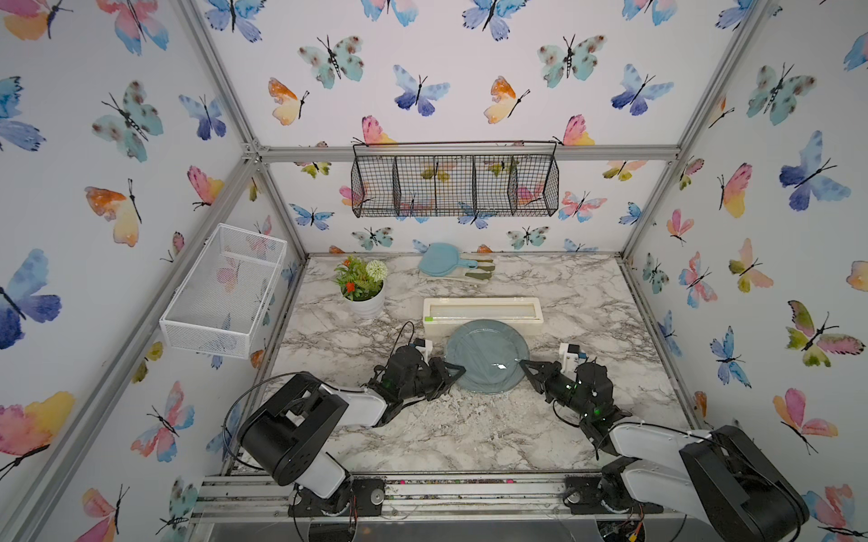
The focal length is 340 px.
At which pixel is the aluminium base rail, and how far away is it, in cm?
(441, 496), 76.7 cm
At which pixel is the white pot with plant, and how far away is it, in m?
(361, 285), 0.949 m
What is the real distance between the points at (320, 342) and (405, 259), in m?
0.408
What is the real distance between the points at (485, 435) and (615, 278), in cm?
70.3
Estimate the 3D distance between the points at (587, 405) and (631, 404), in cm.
29.3
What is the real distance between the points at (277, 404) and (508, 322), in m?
0.637
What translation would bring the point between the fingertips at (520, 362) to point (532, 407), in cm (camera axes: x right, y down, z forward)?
3.7, 12.2, 2.7
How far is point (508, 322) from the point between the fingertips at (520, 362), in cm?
13.7
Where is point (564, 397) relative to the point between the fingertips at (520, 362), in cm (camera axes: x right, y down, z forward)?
7.4, 5.0, -11.3
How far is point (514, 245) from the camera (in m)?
1.256
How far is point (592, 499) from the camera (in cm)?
74.3
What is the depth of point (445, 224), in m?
1.177
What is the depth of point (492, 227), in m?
1.194
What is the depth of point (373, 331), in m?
1.033
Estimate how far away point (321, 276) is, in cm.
117.5
